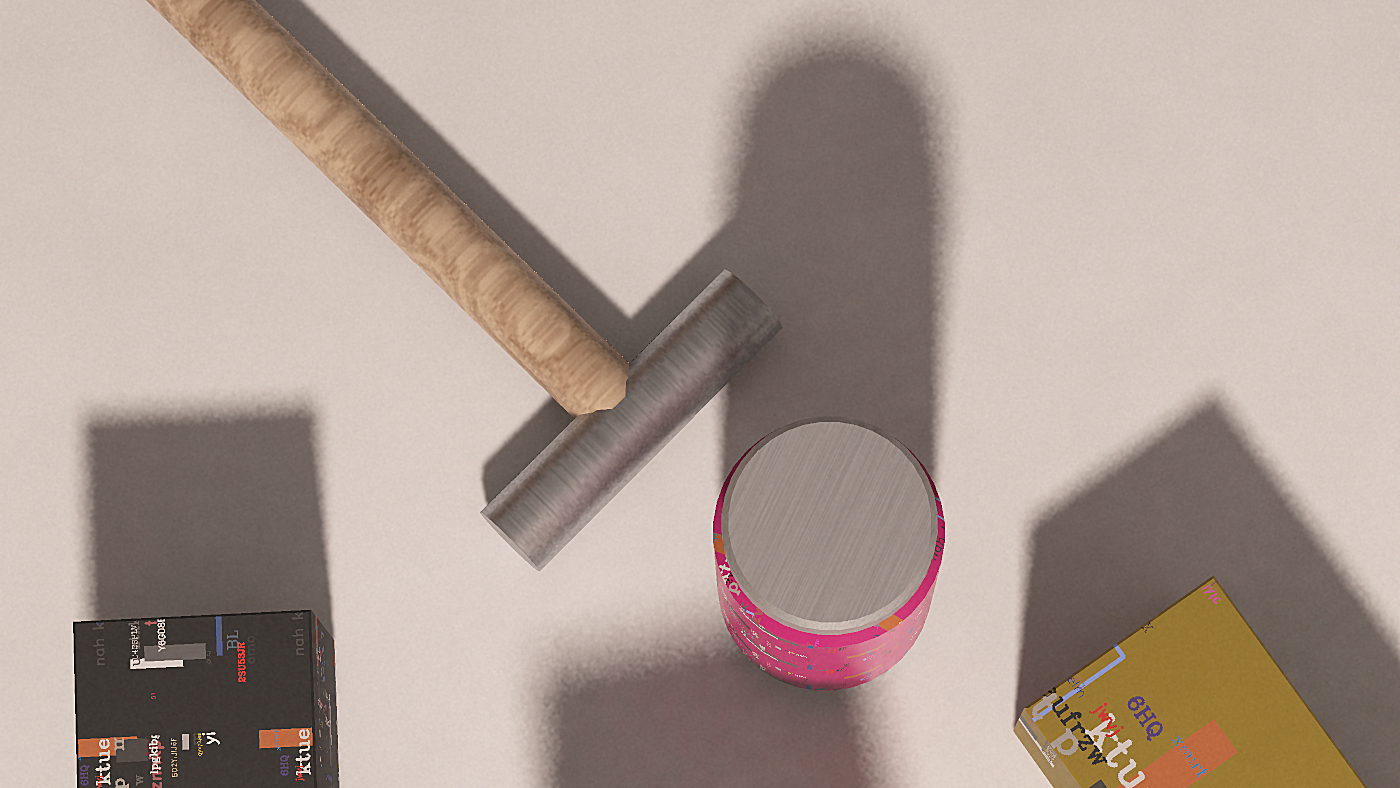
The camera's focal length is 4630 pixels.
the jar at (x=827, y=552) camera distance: 1.34 m.
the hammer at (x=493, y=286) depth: 1.47 m.
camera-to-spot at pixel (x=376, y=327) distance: 1.50 m.
